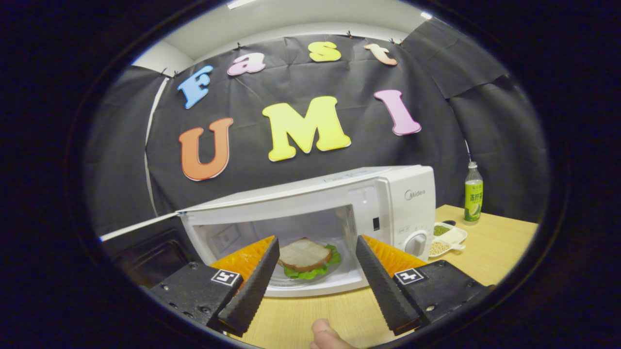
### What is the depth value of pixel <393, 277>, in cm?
Approximately 6.6 centimeters.

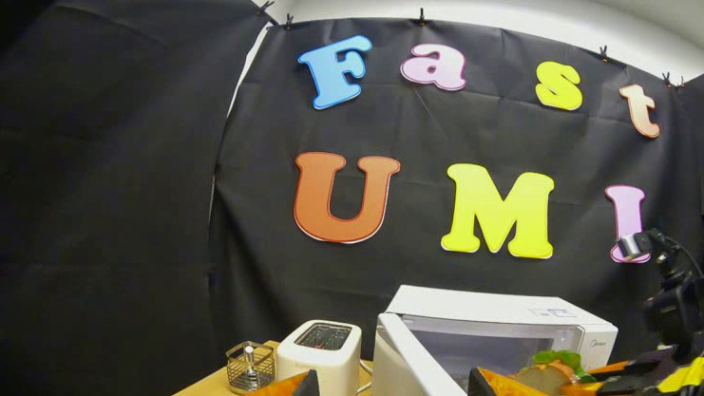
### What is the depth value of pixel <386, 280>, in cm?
Approximately 78.8 centimeters.

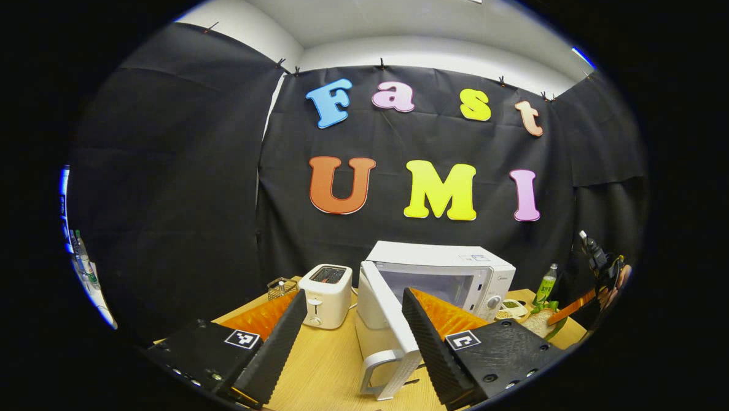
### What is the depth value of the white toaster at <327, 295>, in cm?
Approximately 40.7 centimeters.

